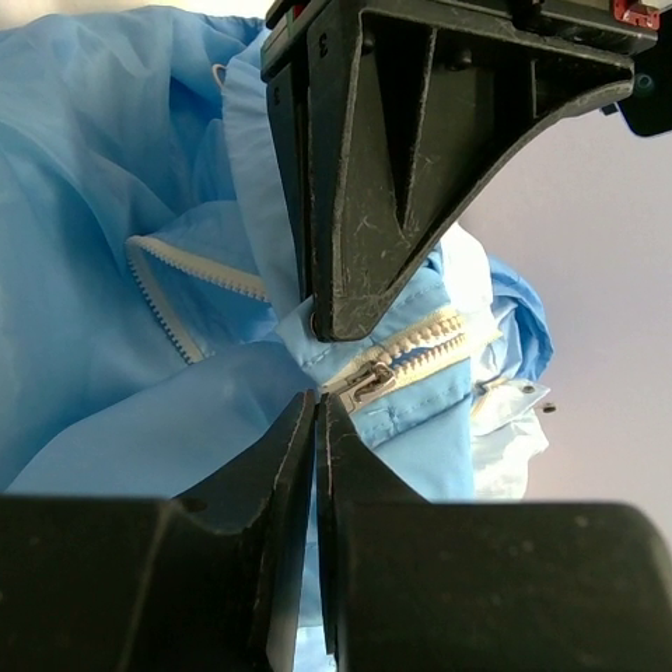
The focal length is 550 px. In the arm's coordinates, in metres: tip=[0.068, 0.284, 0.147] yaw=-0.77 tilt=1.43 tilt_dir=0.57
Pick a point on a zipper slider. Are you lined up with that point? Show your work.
Zipper slider: pixel (374, 378)
Spot straight below the gripper: (168, 431)
Error right in the image: about 0.009 m
Error up in the image: about 0.009 m
Image right, in the arm's axes = (cos(yaw), sin(yaw)) = (cos(-0.77), sin(-0.77)) = (0.718, -0.696)
Image up, in the arm's axes = (-sin(yaw), cos(yaw)) = (0.696, 0.718)
Move = error right * image right + error up * image up = 0.009 * (0.718, -0.696) + 0.009 * (0.696, 0.718) = (0.013, 0.000) m
Target = tip + move = (0.068, 0.284) + (0.013, 0.000) = (0.081, 0.284) m
Distance to move = sqrt(0.013^2 + 0.000^2) = 0.013 m
Lined up (within 0.02 m)? 0.013 < 0.02, so yes
